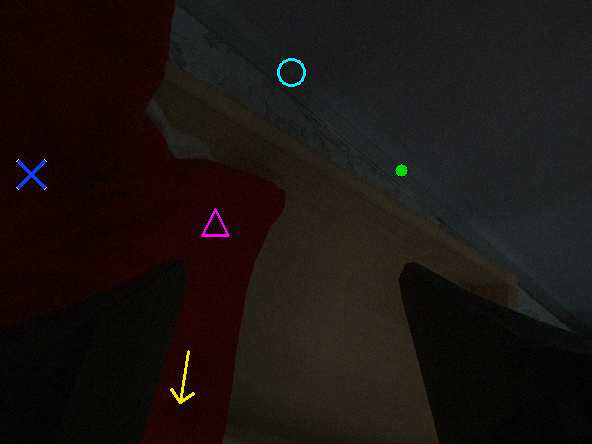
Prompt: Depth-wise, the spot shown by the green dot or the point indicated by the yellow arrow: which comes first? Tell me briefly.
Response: It's the point indicated by the yellow arrow.

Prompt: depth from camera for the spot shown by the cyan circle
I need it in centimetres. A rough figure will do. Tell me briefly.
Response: Approximately 39cm.

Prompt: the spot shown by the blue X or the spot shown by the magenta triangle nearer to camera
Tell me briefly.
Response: That would be the spot shown by the blue X.

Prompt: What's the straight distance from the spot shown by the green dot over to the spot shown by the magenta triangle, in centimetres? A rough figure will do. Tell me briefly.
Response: Roughly 26cm.

